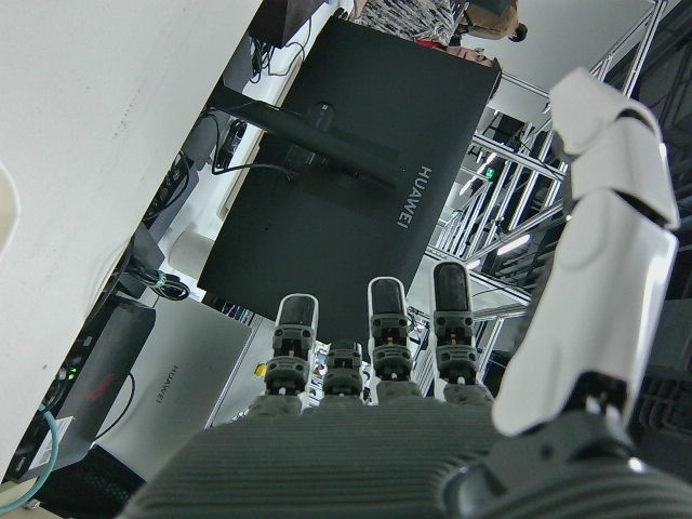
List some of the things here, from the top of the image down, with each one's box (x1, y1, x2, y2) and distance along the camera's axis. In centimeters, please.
- black computer monitor: [199, 18, 500, 344]; 78.6 cm
- black cable: [250, 38, 264, 84]; 85.0 cm
- black cable: [261, 43, 276, 69]; 91.3 cm
- white round object: [168, 230, 214, 280]; 93.4 cm
- black cable: [127, 257, 190, 301]; 76.1 cm
- silver laptop: [97, 298, 271, 480]; 90.3 cm
- black cable: [40, 380, 68, 414]; 65.6 cm
- light blue cable: [0, 404, 58, 516]; 62.7 cm

